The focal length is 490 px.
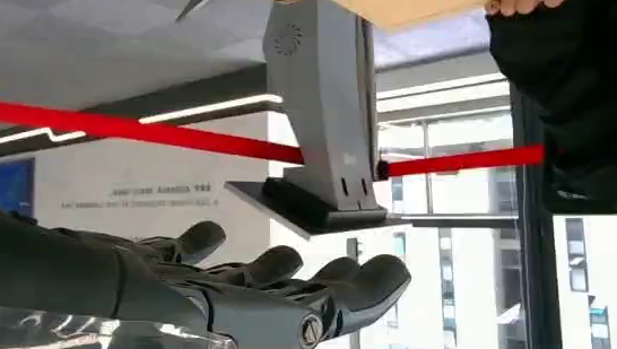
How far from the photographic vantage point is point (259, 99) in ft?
11.295

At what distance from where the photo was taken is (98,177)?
452.9 cm

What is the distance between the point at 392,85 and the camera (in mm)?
3684

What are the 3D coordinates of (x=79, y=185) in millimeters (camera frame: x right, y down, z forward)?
(-2275, 112, 4706)

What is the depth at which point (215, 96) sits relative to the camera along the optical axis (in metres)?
3.700

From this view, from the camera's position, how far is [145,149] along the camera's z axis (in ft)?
13.615

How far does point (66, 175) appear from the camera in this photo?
4869 mm

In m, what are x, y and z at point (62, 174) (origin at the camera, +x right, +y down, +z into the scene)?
(-2.559, 0.000, 4.910)

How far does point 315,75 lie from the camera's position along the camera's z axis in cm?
129.2

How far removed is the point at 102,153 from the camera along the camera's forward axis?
4525 millimetres

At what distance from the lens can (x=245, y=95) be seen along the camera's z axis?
3.526 meters
